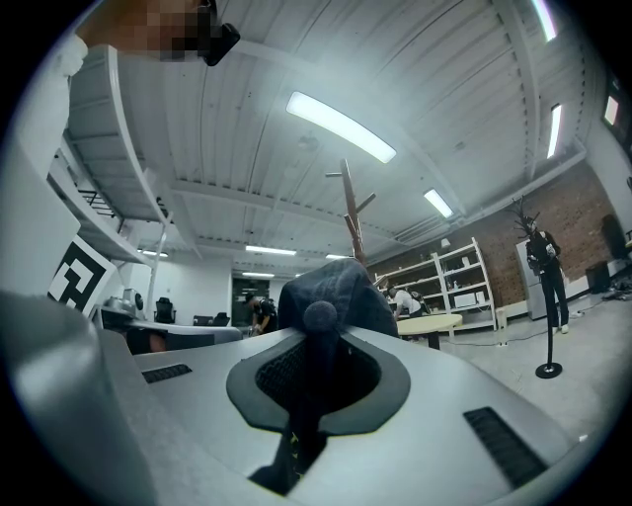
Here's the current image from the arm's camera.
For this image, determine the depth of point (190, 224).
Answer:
2.543 metres
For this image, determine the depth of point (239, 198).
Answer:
2.077 metres
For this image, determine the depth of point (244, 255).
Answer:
4.101 metres
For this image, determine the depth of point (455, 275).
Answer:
2.684 metres
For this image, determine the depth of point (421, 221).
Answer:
3.378 metres
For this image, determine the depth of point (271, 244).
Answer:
3.998 metres
